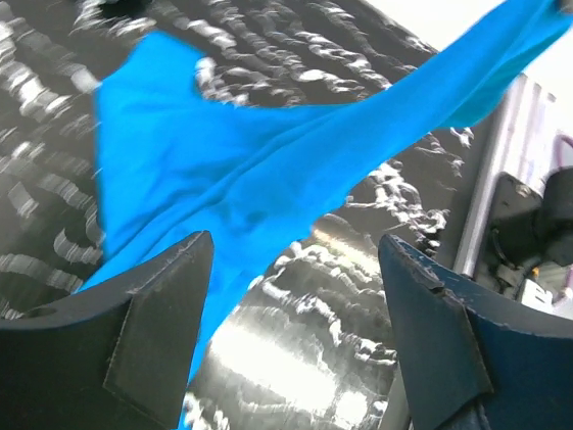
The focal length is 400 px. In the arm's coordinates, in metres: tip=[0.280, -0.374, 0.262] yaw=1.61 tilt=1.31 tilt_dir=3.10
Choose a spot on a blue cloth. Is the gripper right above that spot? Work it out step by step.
Blue cloth: pixel (189, 163)
Where the gripper would land: (217, 319)
Gap right in the image: about -0.040 m
Gap up in the image: about 0.143 m
Image right, in the arm's axes = (cos(yaw), sin(yaw)) = (cos(1.61), sin(1.61)) = (-0.039, 0.999)
Image up, in the arm's axes = (-sin(yaw), cos(yaw)) = (-0.999, -0.039)
Move = gap right * image right + gap up * image up = -0.040 * (-0.039, 0.999) + 0.143 * (-0.999, -0.039) = (-0.141, -0.046) m
Target = tip + move = (0.280, -0.374) + (-0.141, -0.046) = (0.139, -0.420) m
Length of the move = sqrt((-0.141)^2 + (-0.046)^2) = 0.148 m
Lined up (within 0.02 m)? 0.148 >= 0.02, so no
